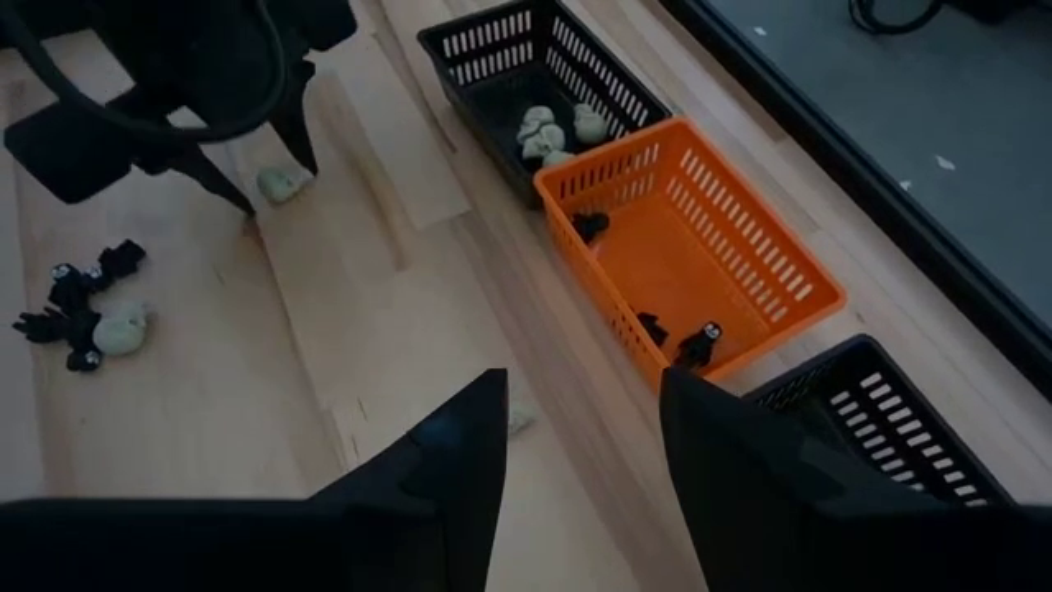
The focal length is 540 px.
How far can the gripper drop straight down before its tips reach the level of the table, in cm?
19.5
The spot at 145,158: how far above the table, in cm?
8.1
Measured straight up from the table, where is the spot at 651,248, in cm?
0.0
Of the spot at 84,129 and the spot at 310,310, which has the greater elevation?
spot at 84,129
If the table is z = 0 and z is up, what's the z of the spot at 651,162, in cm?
3.4
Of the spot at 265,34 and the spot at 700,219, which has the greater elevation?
spot at 265,34
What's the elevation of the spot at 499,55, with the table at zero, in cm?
2.1
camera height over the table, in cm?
30.0
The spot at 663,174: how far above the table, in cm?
2.0
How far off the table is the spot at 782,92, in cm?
1.8
